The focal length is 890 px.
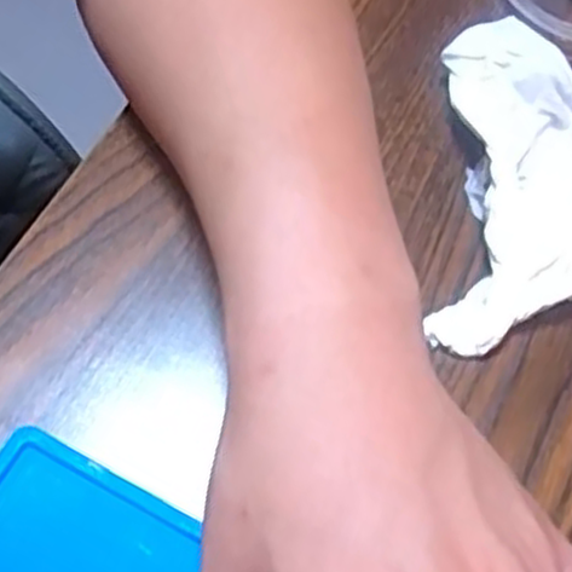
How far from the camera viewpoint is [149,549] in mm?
289

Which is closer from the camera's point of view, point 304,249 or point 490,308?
point 304,249

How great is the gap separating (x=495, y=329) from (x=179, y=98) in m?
0.139

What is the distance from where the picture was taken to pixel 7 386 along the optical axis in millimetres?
311

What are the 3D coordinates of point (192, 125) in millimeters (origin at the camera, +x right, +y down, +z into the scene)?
(-31, -54, 294)

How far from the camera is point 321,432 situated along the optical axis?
244 millimetres

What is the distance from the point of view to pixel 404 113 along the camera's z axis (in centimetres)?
37.5

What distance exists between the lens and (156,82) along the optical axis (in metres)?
0.309

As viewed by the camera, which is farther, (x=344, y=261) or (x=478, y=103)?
(x=478, y=103)

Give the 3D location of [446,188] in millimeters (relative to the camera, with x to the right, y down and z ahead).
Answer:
(64, -39, 353)

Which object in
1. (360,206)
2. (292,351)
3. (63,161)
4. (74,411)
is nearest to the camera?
(292,351)

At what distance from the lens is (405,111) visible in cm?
37.5

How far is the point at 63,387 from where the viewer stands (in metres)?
0.311

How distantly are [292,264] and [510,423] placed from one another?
10.7 cm

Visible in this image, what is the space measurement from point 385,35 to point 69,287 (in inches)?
6.93

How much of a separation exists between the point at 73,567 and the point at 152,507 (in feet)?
0.096

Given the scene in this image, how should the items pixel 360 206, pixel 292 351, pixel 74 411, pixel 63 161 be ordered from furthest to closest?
pixel 63 161 > pixel 74 411 > pixel 360 206 > pixel 292 351

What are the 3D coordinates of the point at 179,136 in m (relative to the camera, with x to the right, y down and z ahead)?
(-0.036, -0.051, 0.300)

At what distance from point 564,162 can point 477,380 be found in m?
0.101

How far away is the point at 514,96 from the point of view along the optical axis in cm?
35.9

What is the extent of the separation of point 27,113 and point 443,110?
328 mm

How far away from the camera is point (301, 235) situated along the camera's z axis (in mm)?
263
